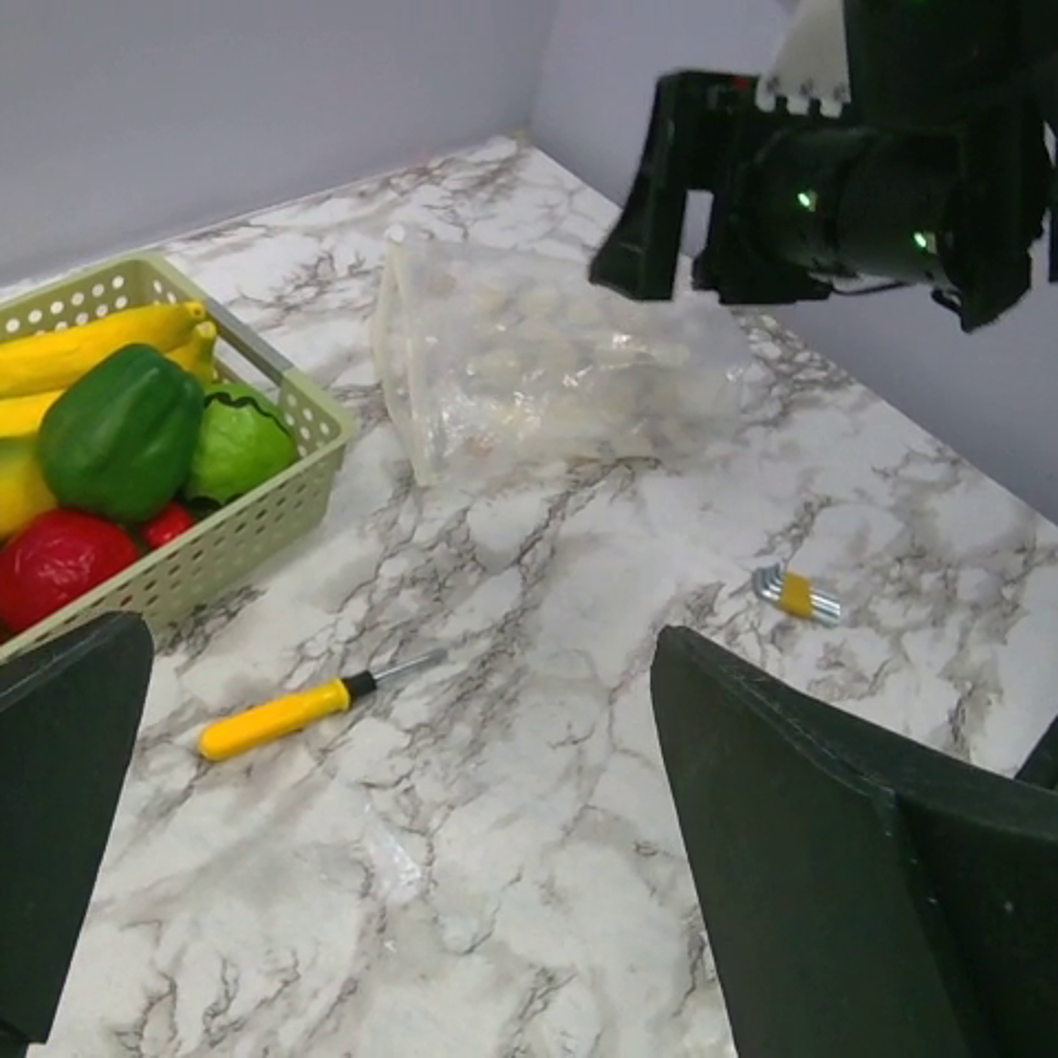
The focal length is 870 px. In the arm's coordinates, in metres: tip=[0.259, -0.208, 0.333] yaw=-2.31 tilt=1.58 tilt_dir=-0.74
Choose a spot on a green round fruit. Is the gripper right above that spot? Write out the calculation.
Green round fruit: at (243, 441)
Where the gripper would land: (293, 1025)
Gap right in the image ≈ -0.060 m
Gap up in the image ≈ 0.275 m
Image right, in the arm's axes = (cos(yaw), sin(yaw)) = (cos(-2.31), sin(-2.31)) = (-0.674, -0.739)
Image up, in the arm's axes = (-sin(yaw), cos(yaw)) = (0.739, -0.674)
Move = gap right × image right + gap up × image up = -0.060 × (-0.674, -0.739) + 0.275 × (0.739, -0.674) = (0.244, -0.141) m
Target = tip + move = (0.259, -0.208) + (0.244, -0.141) = (0.503, -0.349) m
Length of the move = √(0.244² + (-0.141)²) = 0.282 m
Lined up (within 0.02 m)? 0.282 ≥ 0.02, so no
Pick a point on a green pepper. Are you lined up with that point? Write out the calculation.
Green pepper: at (117, 441)
Where the gripper would land: (293, 1025)
Gap right in the image ≈ -0.119 m
Gap up in the image ≈ 0.237 m
Image right, in the arm's axes = (cos(yaw), sin(yaw)) = (cos(-2.31), sin(-2.31)) = (-0.674, -0.739)
Image up, in the arm's axes = (-sin(yaw), cos(yaw)) = (0.739, -0.674)
Move = gap right × image right + gap up × image up = -0.119 × (-0.674, -0.739) + 0.237 × (0.739, -0.674) = (0.255, -0.072) m
Target = tip + move = (0.259, -0.208) + (0.255, -0.072) = (0.514, -0.280) m
Length of the move = √(0.255² + (-0.072)²) = 0.265 m
Lined up (within 0.02 m)? 0.265 ≥ 0.02, so no
